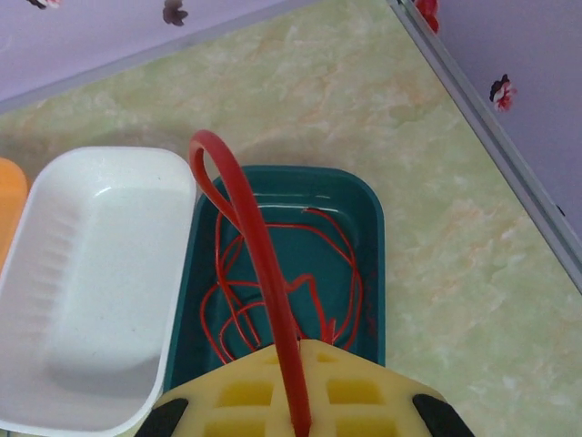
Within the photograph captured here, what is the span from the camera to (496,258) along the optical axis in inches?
13.52

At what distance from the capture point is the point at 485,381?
308mm

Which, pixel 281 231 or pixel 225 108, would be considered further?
pixel 225 108

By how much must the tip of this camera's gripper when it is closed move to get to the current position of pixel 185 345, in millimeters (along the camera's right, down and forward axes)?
(-91, 67, 196)

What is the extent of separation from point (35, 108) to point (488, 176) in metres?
0.55

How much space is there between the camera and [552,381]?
0.30 m

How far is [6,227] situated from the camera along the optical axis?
15.40 inches

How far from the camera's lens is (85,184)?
37.6 centimetres

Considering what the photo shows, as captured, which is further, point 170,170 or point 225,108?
point 225,108

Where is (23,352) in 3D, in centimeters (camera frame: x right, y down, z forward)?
(-24.5, 12.1, 31.8)

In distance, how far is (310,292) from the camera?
340 millimetres

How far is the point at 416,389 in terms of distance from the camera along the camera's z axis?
0.214 ft

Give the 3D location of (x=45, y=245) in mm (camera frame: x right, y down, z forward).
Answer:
(-243, 26, 344)

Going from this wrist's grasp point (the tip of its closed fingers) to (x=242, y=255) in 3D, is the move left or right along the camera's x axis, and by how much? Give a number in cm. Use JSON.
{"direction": "left", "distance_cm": 5.4}

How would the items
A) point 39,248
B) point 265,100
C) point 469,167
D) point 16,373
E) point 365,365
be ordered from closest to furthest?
point 365,365, point 16,373, point 39,248, point 469,167, point 265,100

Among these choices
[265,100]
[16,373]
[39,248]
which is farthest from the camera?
[265,100]

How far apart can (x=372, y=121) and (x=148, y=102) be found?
0.900ft

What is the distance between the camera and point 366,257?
324 millimetres

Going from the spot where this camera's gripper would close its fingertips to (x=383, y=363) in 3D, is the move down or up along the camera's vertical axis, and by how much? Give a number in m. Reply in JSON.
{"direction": "down", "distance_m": 0.071}

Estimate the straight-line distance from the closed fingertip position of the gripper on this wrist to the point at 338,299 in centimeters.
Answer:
25.2

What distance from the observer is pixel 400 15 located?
1.524 feet

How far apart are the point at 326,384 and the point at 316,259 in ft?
0.93

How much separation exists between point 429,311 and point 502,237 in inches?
4.21

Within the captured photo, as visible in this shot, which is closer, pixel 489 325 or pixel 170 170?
pixel 489 325

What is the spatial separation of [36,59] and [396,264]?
504 mm

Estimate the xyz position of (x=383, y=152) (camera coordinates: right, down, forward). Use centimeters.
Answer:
(9.9, -7.3, 39.0)

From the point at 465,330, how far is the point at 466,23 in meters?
0.36
